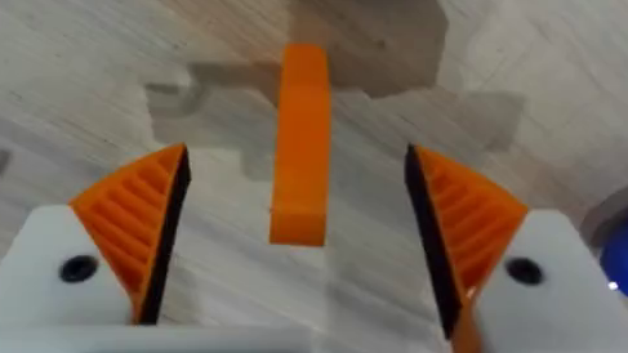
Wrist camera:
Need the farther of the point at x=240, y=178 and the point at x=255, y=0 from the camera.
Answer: the point at x=240, y=178
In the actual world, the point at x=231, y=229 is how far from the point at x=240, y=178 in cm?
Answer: 4.0 cm
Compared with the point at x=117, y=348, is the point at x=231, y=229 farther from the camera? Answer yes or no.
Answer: yes
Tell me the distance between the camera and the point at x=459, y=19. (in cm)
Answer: 21.2 cm
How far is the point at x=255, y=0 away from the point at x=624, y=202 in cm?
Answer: 24.0 cm
